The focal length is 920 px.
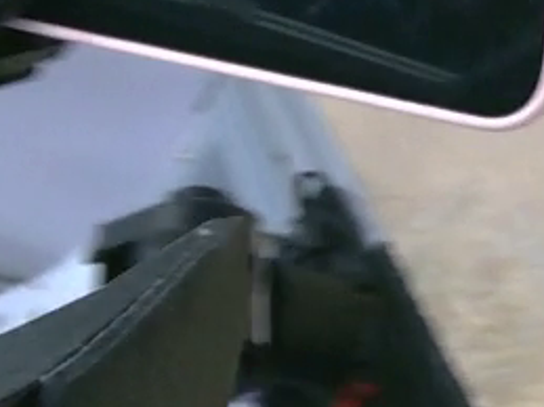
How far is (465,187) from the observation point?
47.5 cm

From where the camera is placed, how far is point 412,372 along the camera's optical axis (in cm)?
46.4

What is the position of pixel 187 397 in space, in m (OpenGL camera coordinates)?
(-0.009, -0.024, -0.119)

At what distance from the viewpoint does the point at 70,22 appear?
0.716 ft

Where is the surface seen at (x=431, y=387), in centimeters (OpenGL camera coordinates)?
(7.9, -9.0, -45.0)

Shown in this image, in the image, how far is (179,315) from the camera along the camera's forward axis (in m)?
0.116

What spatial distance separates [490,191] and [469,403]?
0.105 m

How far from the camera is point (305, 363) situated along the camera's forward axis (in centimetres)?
47.6

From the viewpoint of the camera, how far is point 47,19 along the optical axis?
0.726 feet

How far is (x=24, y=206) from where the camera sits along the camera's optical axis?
766 mm

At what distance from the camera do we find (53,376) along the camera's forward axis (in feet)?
0.287

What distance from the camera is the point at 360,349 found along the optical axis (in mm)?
487

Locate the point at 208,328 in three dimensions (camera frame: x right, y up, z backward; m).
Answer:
(-0.008, -0.016, -0.128)
